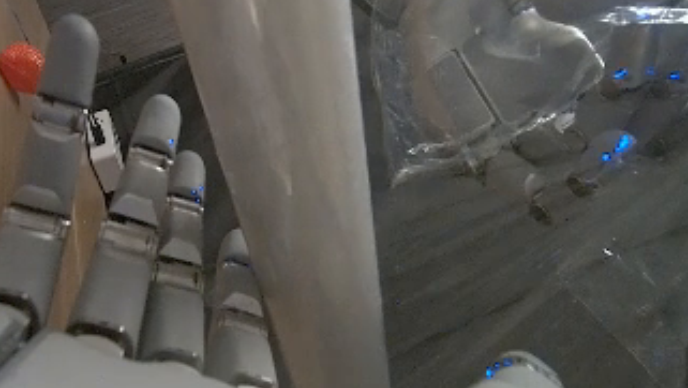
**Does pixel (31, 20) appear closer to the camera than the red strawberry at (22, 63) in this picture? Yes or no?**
No.

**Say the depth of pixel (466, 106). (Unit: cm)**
Approx. 29.2 cm.

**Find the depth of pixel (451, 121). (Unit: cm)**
Approx. 29.1 cm.

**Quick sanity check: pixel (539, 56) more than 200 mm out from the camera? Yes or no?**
Yes.

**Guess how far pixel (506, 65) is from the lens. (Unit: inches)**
Approx. 11.6 in.

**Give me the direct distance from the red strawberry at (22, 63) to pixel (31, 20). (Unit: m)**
Approx. 0.267 m.

